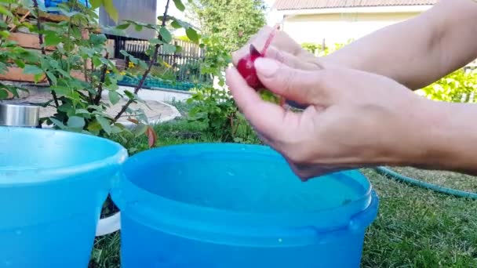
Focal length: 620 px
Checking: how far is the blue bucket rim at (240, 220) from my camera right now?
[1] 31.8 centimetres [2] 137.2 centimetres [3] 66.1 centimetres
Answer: 3
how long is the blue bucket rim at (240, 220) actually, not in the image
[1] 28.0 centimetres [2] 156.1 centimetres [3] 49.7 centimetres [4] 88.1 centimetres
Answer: 1
